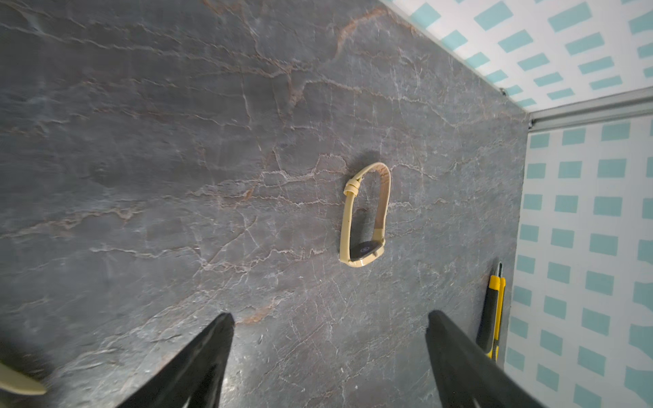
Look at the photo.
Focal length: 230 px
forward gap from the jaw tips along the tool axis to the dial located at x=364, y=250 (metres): 0.099
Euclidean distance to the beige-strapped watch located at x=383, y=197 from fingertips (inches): 5.6
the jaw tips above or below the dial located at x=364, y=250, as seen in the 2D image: below
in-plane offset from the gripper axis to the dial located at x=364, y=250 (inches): right 1.2, down 1.7
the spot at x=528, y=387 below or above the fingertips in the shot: below
